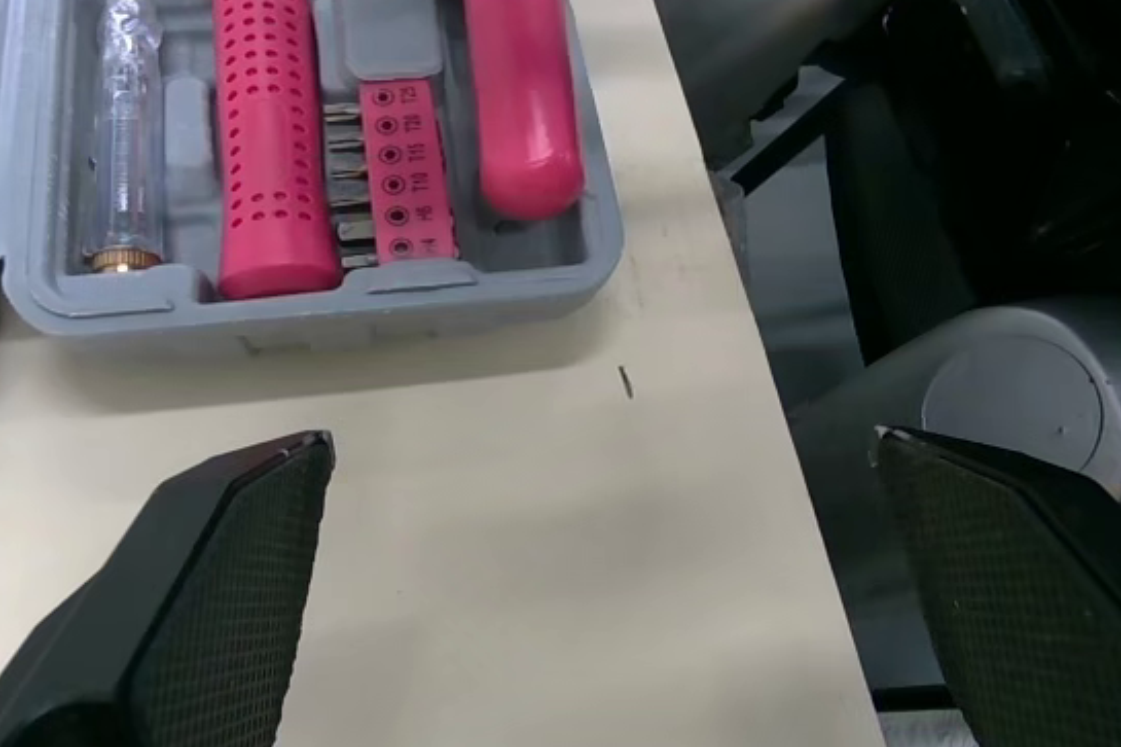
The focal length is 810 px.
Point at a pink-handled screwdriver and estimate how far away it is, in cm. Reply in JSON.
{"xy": [278, 245], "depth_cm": 15.3}
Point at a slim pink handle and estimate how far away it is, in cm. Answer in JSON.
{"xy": [533, 178], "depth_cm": 14.5}
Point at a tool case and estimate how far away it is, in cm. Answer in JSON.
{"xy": [25, 3], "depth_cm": 16.7}
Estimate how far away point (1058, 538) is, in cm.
6.9
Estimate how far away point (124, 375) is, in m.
0.15
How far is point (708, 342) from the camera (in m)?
0.17
